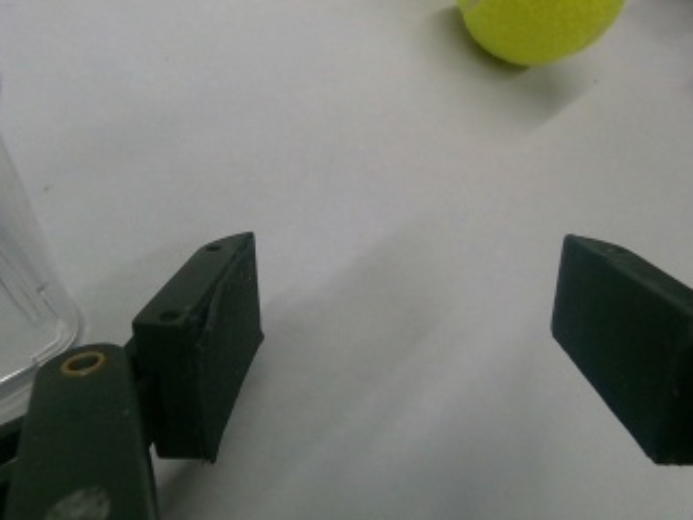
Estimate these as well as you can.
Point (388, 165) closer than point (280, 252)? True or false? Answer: False.
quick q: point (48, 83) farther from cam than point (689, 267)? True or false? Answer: False.
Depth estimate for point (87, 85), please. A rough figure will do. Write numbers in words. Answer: Fourteen centimetres.
